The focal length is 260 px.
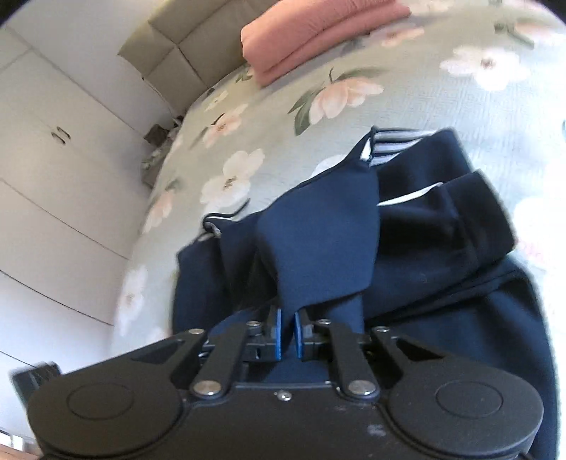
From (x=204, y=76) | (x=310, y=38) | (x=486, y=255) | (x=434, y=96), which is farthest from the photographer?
(x=204, y=76)

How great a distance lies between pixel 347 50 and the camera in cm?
66.5

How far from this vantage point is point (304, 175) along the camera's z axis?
0.480m

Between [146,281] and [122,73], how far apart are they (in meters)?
1.571

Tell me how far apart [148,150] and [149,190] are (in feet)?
1.120

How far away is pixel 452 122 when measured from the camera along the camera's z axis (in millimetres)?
338

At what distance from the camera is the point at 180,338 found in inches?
3.25

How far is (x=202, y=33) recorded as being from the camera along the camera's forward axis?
0.971 meters

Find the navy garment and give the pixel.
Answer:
(318, 230)

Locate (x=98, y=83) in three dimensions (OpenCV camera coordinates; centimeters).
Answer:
(-134.2, -116.1, 123.8)

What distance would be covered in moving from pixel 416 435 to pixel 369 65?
2.481 ft

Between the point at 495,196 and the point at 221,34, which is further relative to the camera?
the point at 221,34

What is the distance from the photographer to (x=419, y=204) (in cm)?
29.9

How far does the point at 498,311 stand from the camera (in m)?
0.194

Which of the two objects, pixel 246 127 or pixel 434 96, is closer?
pixel 434 96

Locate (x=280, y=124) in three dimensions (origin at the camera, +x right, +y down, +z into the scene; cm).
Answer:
(-1.4, -32.0, 63.7)

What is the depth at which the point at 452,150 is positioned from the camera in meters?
0.297

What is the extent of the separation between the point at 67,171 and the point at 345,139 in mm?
1578
